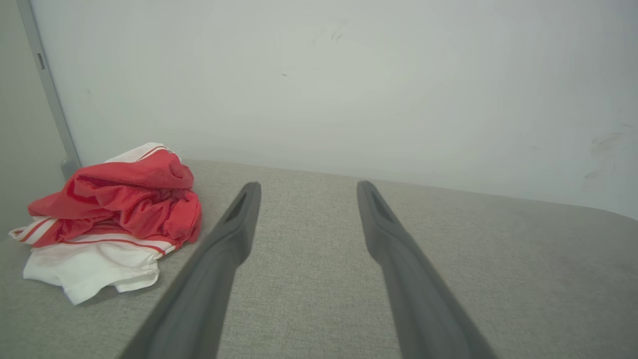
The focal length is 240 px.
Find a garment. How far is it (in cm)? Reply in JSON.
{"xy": [122, 235], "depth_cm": 27.2}
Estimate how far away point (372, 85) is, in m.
0.568
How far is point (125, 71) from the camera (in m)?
0.585
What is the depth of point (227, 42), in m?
0.546
